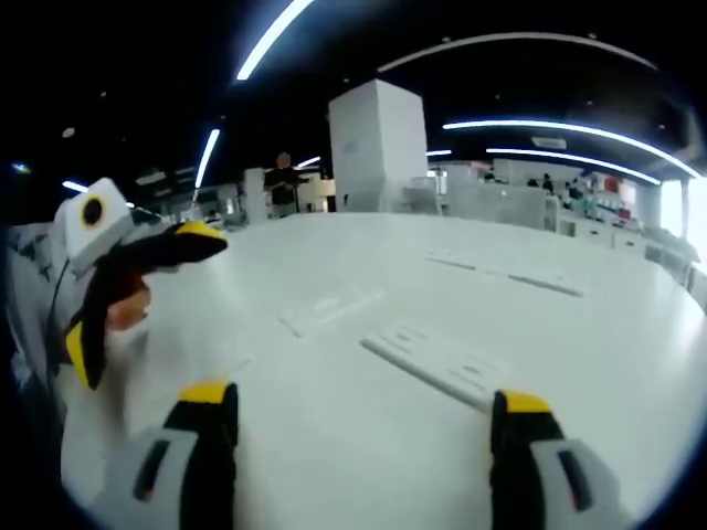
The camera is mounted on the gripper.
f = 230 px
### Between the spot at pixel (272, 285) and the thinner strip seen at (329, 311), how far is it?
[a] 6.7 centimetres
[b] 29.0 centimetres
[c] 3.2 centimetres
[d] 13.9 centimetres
d

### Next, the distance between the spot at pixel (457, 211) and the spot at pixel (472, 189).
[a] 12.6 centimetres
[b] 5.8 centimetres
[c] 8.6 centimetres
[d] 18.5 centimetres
a

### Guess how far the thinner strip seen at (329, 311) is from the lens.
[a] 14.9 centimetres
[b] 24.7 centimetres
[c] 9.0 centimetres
b

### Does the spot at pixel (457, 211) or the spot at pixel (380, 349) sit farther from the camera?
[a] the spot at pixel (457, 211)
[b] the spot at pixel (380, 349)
a

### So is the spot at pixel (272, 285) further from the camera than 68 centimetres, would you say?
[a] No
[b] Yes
a

